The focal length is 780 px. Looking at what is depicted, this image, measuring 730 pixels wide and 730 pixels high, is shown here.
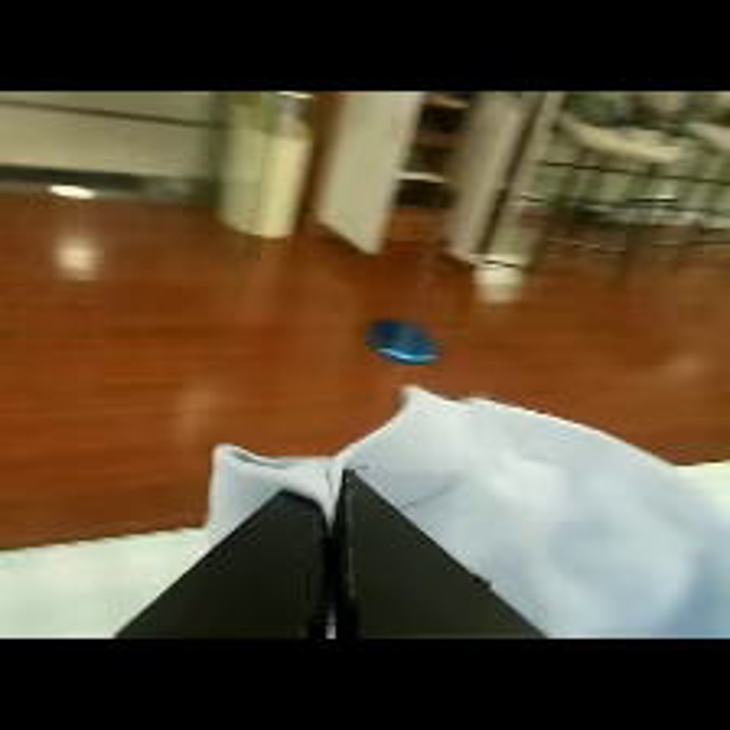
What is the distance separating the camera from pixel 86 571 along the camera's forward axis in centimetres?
78.2

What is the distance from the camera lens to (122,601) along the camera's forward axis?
30.17 inches

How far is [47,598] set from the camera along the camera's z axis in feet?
2.45

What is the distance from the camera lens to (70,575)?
77.3 centimetres
